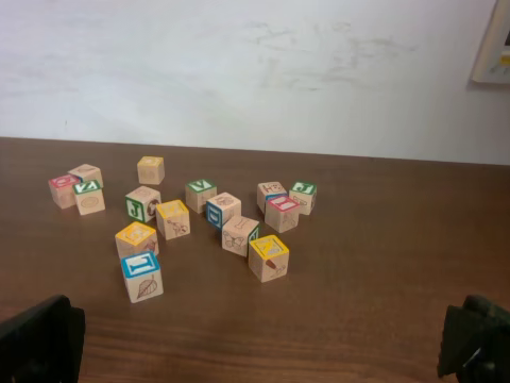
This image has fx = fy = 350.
I need to line up with the green-faced cube seen at (304, 190). How far sideways? In metres, please. Answer in JSON. Positive means right.

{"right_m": 0.072}

Forward gap along the gripper's axis between gripper tips and the green-faced cube seen at (304, 190)? In metres, please. Answer in JSON.

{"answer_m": 0.327}

